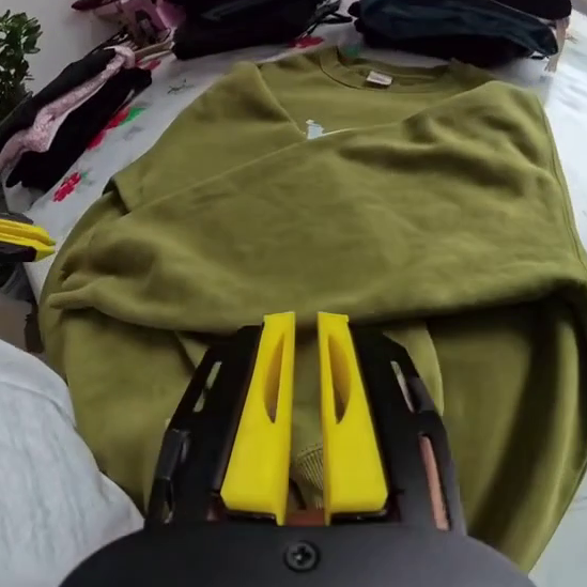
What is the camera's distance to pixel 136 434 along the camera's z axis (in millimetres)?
223

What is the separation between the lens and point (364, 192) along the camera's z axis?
0.289 metres

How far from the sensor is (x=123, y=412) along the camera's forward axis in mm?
240

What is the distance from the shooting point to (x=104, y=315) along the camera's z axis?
30.3 centimetres

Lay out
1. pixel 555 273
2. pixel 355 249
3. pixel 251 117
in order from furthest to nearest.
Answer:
pixel 251 117
pixel 355 249
pixel 555 273

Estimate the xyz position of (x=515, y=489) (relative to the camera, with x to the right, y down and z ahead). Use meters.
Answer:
(0.163, 0.136, 0.149)

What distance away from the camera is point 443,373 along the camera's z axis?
20.6cm

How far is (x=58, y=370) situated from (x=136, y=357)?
144 millimetres

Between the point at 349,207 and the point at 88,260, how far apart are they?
12.93 inches

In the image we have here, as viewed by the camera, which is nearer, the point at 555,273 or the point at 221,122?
the point at 555,273

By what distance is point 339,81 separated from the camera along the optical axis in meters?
0.402

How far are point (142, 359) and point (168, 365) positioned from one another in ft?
0.108

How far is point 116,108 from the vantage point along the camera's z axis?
59.3 centimetres

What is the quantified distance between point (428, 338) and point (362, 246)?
0.098 m

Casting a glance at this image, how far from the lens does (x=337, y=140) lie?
0.328m

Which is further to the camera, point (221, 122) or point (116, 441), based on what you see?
point (221, 122)

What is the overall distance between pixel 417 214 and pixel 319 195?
0.099 m

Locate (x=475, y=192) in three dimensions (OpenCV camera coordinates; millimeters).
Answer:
(181, -104, 260)

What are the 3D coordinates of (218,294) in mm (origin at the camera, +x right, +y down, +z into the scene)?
(-66, 0, 258)

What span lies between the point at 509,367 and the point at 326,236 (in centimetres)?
19.2

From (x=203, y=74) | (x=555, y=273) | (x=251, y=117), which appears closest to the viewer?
(x=555, y=273)

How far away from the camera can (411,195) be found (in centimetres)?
27.9

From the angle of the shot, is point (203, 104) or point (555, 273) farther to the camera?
point (203, 104)
